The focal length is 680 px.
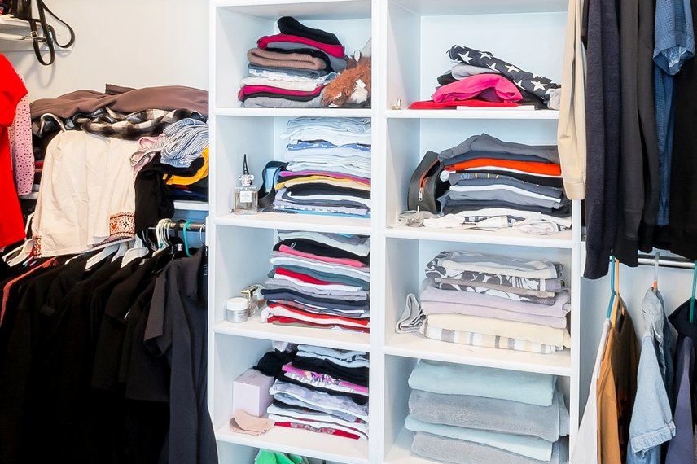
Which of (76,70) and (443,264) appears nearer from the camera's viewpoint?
(443,264)

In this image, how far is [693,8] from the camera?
1.41m

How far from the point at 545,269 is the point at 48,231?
1612 millimetres

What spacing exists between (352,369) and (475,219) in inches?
24.5

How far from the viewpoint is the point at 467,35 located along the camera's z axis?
2108mm

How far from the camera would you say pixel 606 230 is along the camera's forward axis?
5.12 ft

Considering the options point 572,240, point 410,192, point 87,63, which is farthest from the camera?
point 87,63

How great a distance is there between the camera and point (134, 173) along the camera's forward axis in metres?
2.27

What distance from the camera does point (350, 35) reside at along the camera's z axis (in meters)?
2.25

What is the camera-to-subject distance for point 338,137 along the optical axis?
2.05 m

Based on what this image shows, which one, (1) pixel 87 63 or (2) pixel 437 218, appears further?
(1) pixel 87 63

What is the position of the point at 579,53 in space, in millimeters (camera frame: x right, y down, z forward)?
(546, -428, 1560)

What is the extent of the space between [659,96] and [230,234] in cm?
127

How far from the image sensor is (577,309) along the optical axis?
179 centimetres

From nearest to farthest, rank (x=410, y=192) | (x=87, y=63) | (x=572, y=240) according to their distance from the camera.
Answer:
(x=572, y=240)
(x=410, y=192)
(x=87, y=63)

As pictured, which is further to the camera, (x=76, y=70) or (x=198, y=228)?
(x=76, y=70)

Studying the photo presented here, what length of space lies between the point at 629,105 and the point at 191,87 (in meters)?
1.53

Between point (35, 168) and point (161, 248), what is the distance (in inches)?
23.6

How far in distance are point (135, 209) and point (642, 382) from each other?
1.57m

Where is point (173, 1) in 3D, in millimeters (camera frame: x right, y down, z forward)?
(-662, -878, 2451)

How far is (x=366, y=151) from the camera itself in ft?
6.69

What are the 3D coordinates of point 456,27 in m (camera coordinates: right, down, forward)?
(0.35, -0.67, 2.12)

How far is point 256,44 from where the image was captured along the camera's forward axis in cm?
215
